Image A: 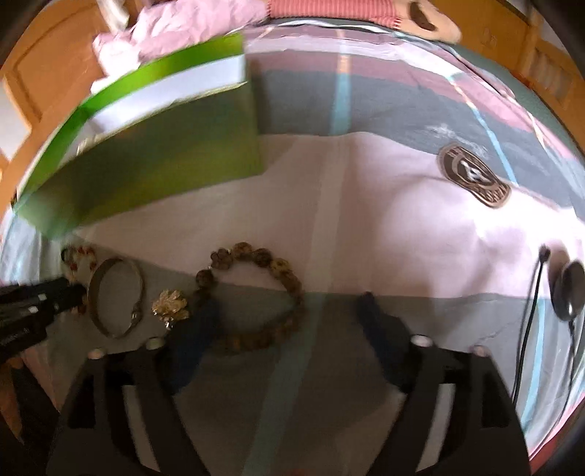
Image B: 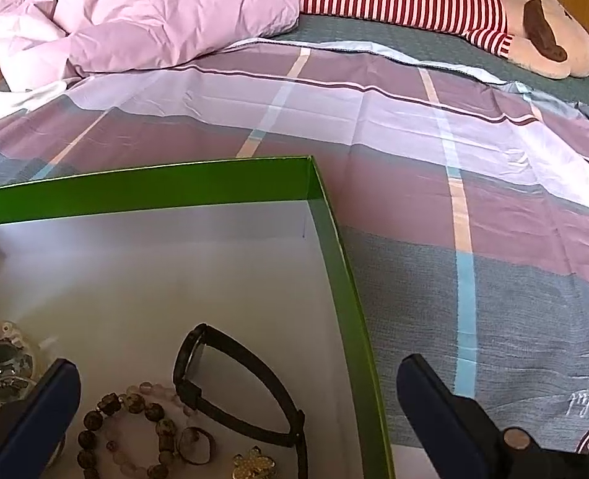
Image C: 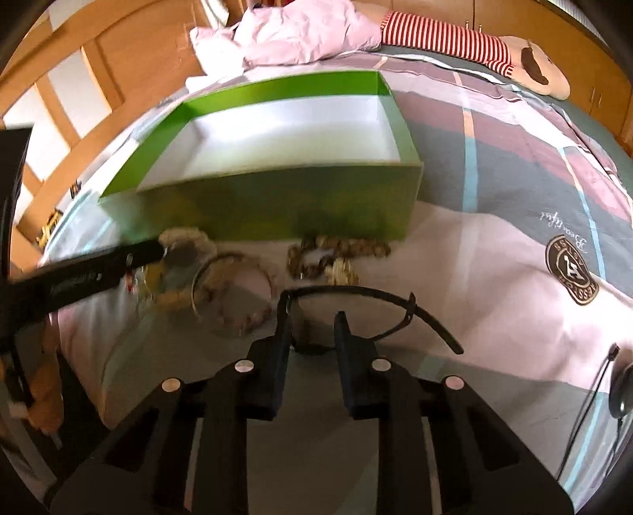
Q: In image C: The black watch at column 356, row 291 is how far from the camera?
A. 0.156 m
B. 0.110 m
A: A.
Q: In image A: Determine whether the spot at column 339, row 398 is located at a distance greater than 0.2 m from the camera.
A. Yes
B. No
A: B.
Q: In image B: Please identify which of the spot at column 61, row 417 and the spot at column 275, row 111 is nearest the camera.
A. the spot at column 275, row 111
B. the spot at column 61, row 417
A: B.
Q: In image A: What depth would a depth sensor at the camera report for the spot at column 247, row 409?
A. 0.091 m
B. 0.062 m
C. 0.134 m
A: A.
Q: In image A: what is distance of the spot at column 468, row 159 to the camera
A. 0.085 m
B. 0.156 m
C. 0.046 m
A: B.
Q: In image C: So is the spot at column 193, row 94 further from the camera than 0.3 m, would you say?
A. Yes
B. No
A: A.
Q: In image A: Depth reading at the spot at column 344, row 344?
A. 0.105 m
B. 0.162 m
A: A.
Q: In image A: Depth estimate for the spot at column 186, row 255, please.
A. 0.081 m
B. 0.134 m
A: B.
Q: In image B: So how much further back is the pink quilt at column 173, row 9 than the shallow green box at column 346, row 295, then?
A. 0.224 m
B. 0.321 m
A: B.
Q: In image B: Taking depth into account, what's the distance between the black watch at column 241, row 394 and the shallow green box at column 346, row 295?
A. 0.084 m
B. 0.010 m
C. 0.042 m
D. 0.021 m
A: A.
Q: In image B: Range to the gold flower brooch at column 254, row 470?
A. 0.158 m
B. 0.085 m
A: A.
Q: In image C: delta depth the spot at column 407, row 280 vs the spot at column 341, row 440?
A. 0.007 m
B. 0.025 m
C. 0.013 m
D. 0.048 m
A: D.
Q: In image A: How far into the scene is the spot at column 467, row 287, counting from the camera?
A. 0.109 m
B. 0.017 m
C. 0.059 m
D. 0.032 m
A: A.
